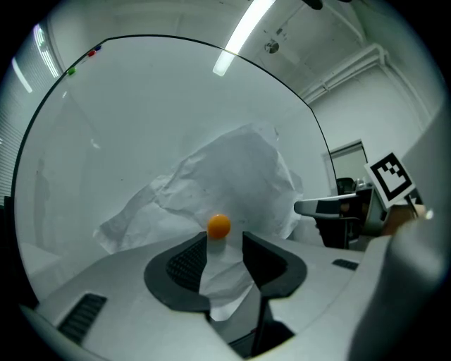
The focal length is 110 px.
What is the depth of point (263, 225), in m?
0.158
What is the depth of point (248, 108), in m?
0.207
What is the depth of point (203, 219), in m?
0.123
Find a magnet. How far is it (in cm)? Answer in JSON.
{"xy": [219, 226], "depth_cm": 12.3}
